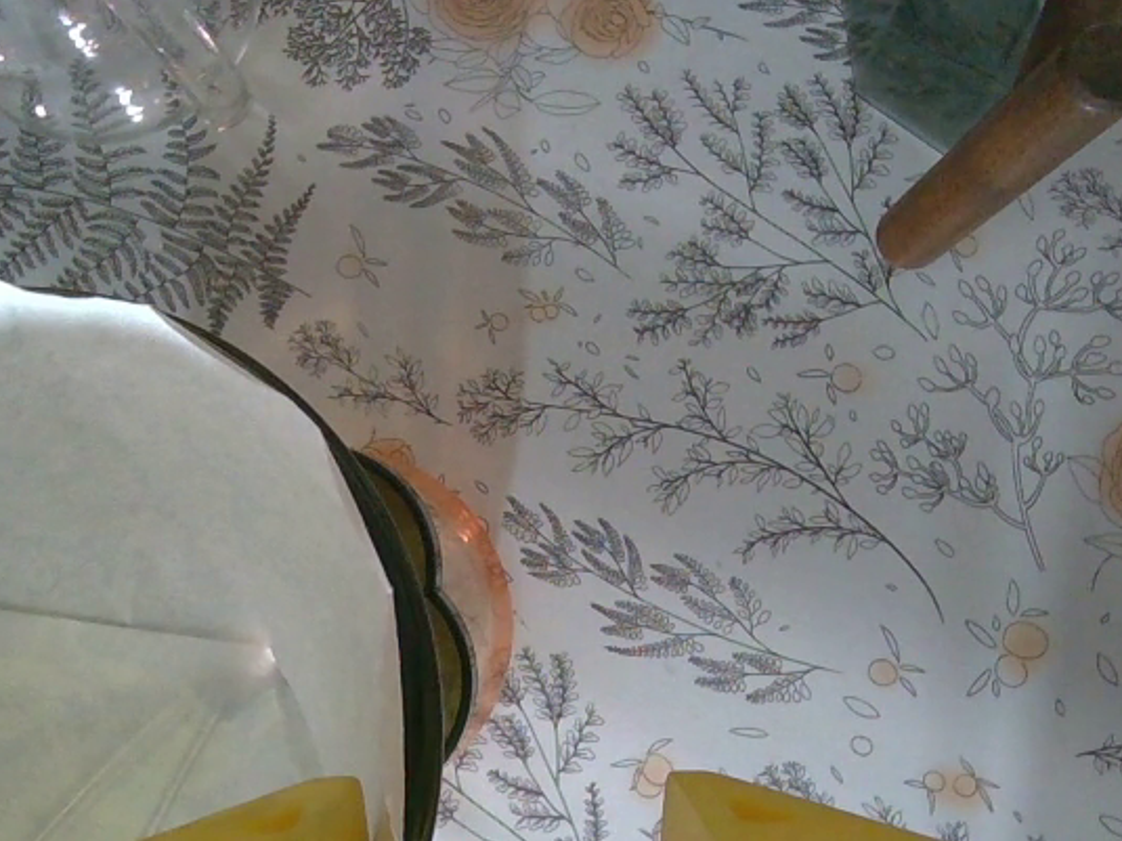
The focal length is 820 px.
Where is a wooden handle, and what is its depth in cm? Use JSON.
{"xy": [1089, 82], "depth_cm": 15.9}
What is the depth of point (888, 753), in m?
0.243
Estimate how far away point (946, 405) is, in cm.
24.7
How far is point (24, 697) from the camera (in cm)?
13.7
